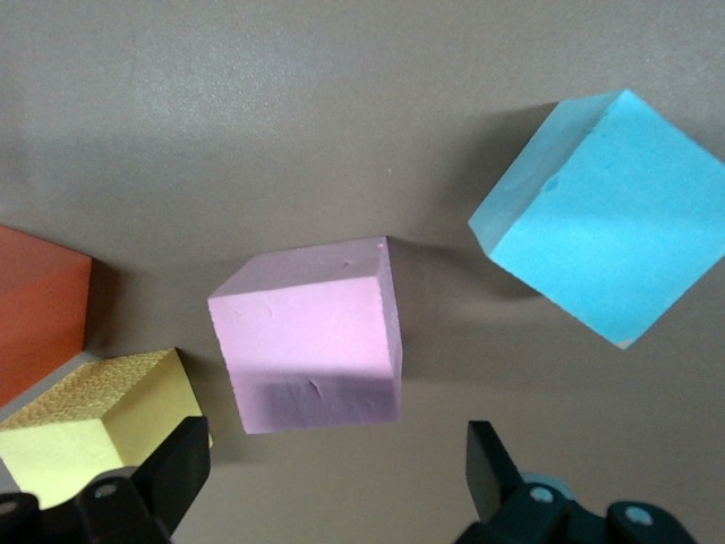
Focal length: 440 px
From the lens, point 403,507 is about 25.5 cm away.
From the lens, the pink cube at pixel 309,337 is about 15.9 cm away.
From the lens, point 265,252 is about 21.3 cm away.
From the lens, point 118,332 is about 23.7 cm away.
From the lens, point 199,348 is about 23.5 cm away.
From the lens, point 238,256 is about 21.5 cm away.
Of the two, point 414,108 and point 378,292, the farther is point 414,108.
The distance from the pink cube at pixel 309,337 to point 265,252 is 7.0 cm.
